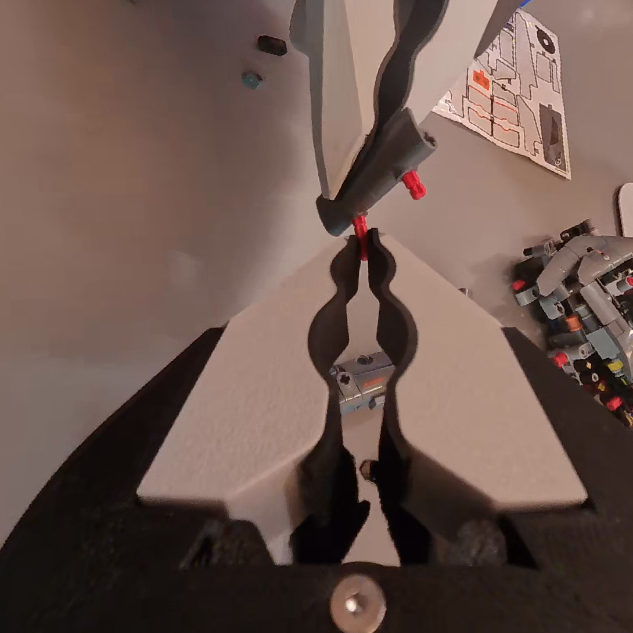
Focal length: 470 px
is the spot at column 402, row 151 further away than 0.06 m from cam
yes
is the spot at column 568, row 30 further away than 0.2 m from cam
yes
is the spot at column 72, row 376 further away than 0.1 m from cam
yes
is the spot at column 162, row 235 further away than 0.3 m from cam
no
is the spot at column 493, row 85 further away than 0.2 m from cam
yes
is the spot at column 295, row 502 further away than 0.1 m from cam
no
How far is the spot at column 481, row 123 from where the picture was taken?
That's 0.305 m.
